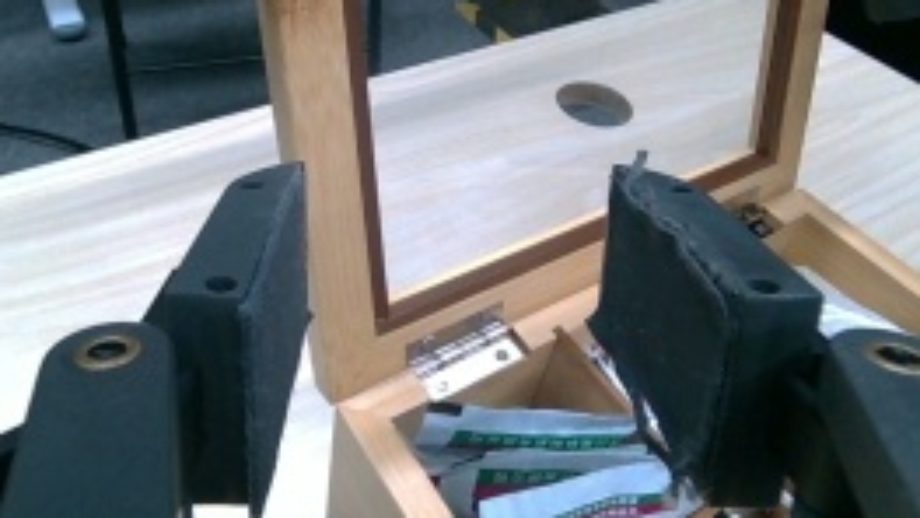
Is the breadth of the hinge at <470, 351> smaller than 3 cm?
Yes
